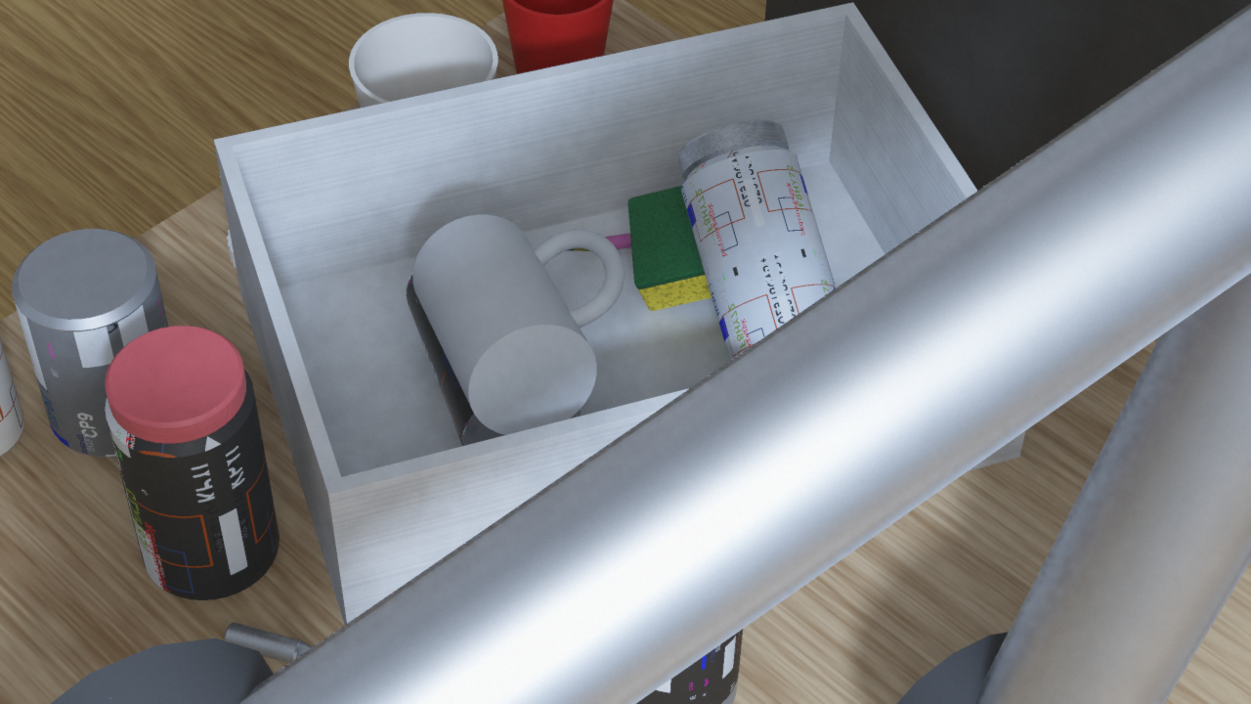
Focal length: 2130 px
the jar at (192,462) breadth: 7 cm
